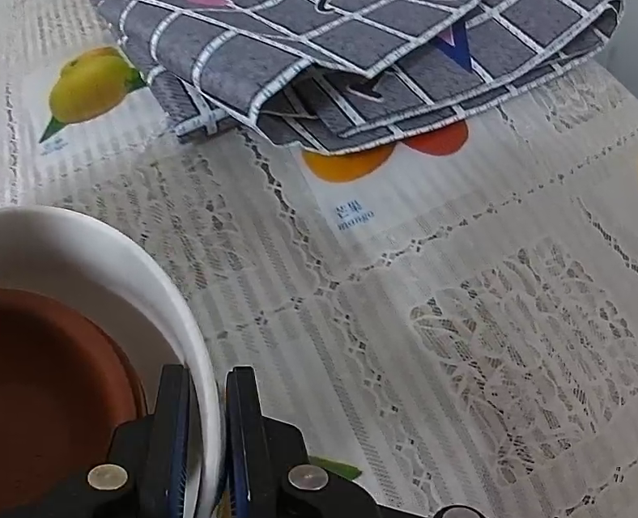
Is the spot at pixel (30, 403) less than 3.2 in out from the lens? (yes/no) no
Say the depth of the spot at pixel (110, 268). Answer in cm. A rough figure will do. ~12 cm
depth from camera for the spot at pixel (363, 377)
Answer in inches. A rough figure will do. ~7 in
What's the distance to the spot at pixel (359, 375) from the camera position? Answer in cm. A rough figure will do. ~18 cm
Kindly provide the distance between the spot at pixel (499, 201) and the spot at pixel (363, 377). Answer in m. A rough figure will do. ~0.10 m
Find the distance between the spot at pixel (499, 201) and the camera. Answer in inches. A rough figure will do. ~8 in
